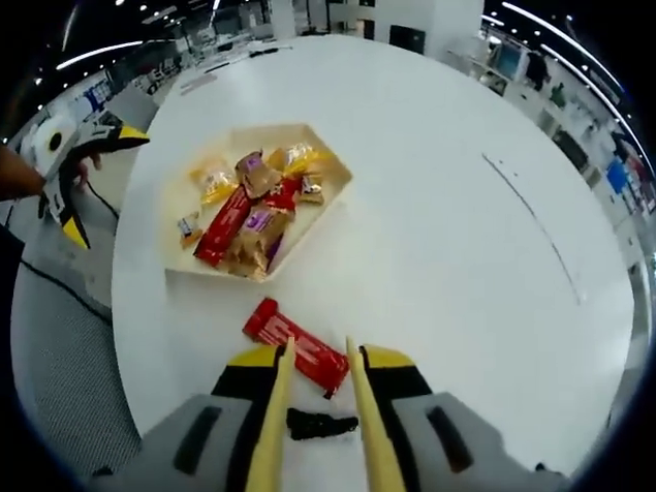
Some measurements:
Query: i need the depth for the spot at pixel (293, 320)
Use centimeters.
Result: 16.2 cm.
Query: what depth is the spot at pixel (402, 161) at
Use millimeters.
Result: Depth: 248 mm.
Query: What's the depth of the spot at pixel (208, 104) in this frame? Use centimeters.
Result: I'd estimate 38.8 cm.
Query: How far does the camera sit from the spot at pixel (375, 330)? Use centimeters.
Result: 15.7 cm, roughly.
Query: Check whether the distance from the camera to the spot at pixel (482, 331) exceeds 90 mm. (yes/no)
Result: Yes.
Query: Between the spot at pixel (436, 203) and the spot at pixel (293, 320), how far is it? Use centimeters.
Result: Roughly 18.9 cm.
